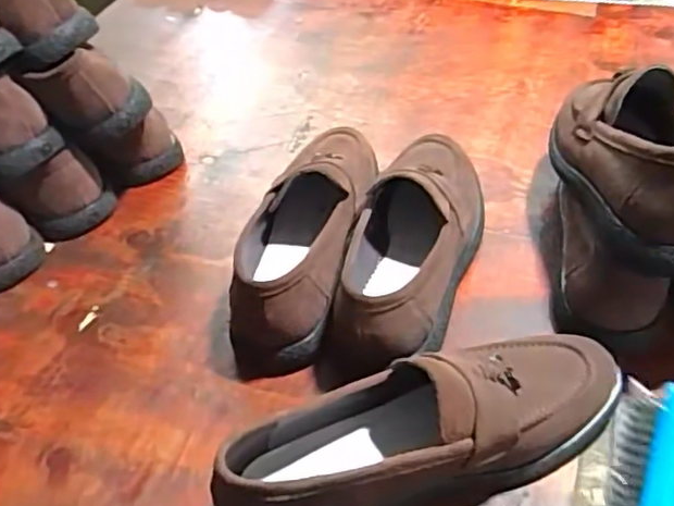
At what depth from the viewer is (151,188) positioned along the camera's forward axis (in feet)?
2.292

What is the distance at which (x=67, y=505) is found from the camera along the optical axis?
45.9 centimetres

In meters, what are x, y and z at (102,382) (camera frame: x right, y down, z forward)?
(-0.180, 0.100, 0.530)

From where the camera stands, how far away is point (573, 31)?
0.814 m

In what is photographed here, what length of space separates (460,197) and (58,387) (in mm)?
354

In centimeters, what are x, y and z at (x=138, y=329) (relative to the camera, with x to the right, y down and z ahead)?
(-16.3, 6.3, 56.6)

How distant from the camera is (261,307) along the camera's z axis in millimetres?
480

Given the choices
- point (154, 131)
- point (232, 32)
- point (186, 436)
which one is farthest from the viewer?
point (232, 32)

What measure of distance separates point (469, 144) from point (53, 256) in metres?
0.420

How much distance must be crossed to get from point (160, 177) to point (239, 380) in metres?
0.278

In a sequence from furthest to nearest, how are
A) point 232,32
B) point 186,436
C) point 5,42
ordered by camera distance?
point 232,32
point 5,42
point 186,436

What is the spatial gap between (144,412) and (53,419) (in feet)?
0.215

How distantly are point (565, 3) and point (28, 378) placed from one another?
0.765 m

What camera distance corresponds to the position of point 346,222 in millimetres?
544

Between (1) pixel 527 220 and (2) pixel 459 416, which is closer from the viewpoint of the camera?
(2) pixel 459 416

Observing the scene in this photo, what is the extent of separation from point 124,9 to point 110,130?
1.493 feet

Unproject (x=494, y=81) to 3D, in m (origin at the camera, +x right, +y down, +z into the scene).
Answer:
(0.184, -0.201, 0.766)

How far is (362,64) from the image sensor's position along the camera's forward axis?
82.8cm

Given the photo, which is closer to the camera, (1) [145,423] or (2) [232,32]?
(1) [145,423]

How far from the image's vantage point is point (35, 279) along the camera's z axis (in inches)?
24.38

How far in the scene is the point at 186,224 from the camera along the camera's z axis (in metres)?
0.654

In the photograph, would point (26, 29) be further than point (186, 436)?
Yes

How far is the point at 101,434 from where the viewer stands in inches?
19.45
